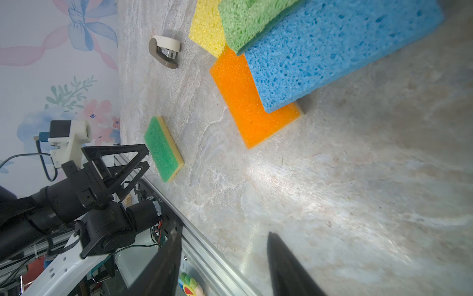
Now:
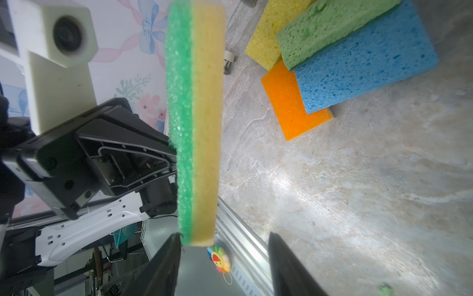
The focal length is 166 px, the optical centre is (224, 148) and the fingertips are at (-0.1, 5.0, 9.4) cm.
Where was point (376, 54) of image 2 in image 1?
[351, 18]
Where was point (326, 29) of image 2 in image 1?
out of view
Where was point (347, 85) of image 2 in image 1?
[315, 68]
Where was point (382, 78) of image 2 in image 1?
[362, 53]
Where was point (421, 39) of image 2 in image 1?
out of view
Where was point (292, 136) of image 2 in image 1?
[254, 142]
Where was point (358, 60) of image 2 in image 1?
[327, 31]
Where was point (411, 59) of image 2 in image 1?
[403, 20]
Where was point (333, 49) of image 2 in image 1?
[292, 17]
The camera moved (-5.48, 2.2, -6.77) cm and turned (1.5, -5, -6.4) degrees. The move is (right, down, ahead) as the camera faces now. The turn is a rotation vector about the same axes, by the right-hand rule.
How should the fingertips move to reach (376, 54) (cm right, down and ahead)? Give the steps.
Same point in image 1: (351, 18)
Lens distortion: small
With the camera's turn undone = (351, 18) rotated by (-1.5, 5, 6.4) degrees = (388, 32)
Parallax in y = 32 - 54 = -22 px
Pixels from centre = 32 - 148 = -116 px
Depth = (focal length · move down - pixels from centre · move ahead) / parallax = (166 · 2.2 - (-116) · (-6.77)) / (-22) = (365.2 - 785.32) / (-22) = -420.12 / (-22) = 19.1 cm
Right of the camera ≈ 17.6 cm
Down from the camera ≈ -10.1 cm
From the fingertips = (right, down, depth) - fingertips = (17.6, -10.1, 19.1) - (-0.1, 5.0, 9.4) = (17.7, -15.1, 9.7) cm
Between the fingers? no
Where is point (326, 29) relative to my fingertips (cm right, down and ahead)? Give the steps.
Same point in image 1: out of view, so can't triangulate
Depth by eye ≈ 19.5 cm
Right of the camera ≈ 12.1 cm
Down from the camera ≈ -13.0 cm
From the fingertips = (right, down, depth) - fingertips = (12.1, -13.0, 19.5) - (-0.1, 5.0, 9.4) = (12.2, -18.0, 10.1) cm
Between the fingers? no
